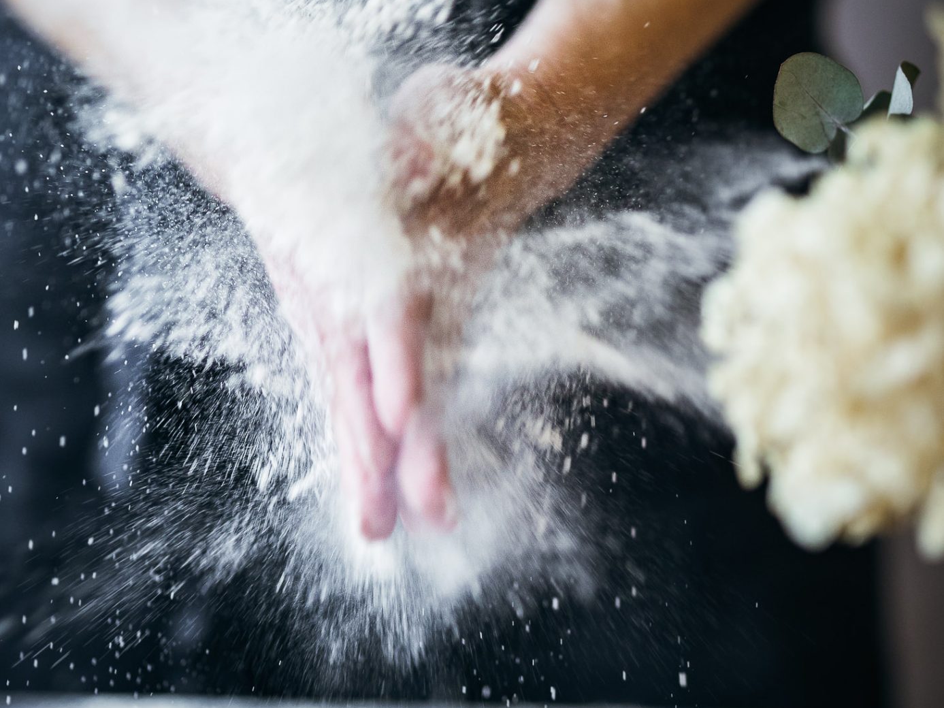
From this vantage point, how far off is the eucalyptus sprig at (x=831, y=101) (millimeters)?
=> Around 812mm.
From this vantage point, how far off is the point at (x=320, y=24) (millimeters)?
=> Around 951mm.
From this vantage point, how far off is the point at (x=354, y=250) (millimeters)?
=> Around 898mm.
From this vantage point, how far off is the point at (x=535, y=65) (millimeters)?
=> Around 965mm.
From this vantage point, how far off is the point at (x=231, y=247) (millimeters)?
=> Around 951mm.
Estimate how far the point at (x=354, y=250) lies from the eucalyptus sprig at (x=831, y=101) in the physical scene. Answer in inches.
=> Around 8.0in.
